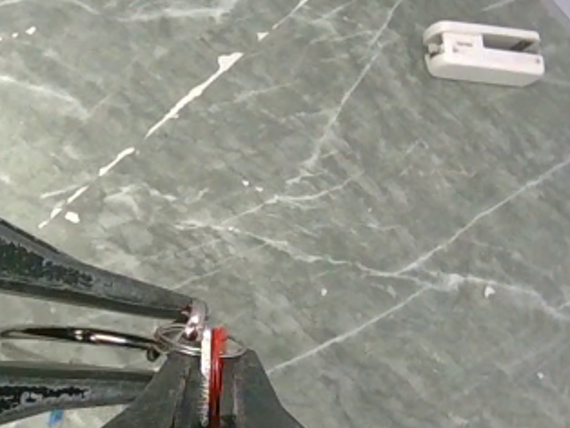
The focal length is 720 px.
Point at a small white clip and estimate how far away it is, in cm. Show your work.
Location: (465, 51)
Edges: (480, 82), (486, 26)
Size in the image = √((486 - 480)² + (82 - 26)²) = 56 px
True size ≈ 4.3 cm
Depth = focal length · true size / size in the image = 720 · 4.3 / 56 = 55.3 cm
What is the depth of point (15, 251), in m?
0.139
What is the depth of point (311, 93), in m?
0.530
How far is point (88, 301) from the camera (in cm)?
15.4
